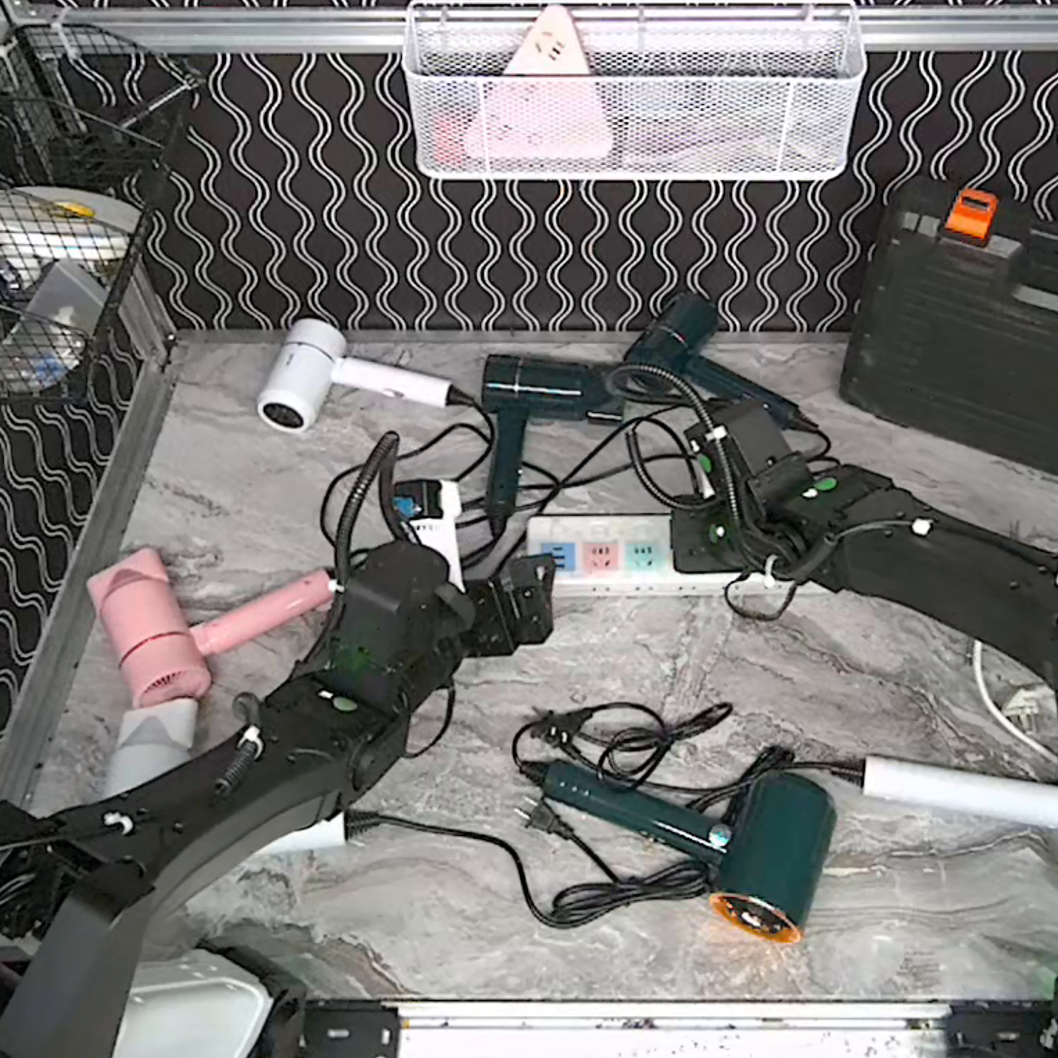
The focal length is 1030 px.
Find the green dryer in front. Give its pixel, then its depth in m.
(770, 847), 0.815 m
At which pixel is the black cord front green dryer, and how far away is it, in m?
(644, 739), 0.878 m
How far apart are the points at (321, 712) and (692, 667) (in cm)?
40.9
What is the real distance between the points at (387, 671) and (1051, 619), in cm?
39.8
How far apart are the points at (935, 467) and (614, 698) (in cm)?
44.8
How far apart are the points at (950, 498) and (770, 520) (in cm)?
47.4
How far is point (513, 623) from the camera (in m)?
0.796
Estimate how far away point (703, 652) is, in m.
0.976
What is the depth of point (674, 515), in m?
0.862
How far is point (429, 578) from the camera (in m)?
0.682
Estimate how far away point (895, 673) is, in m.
0.966
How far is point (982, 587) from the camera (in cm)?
57.4
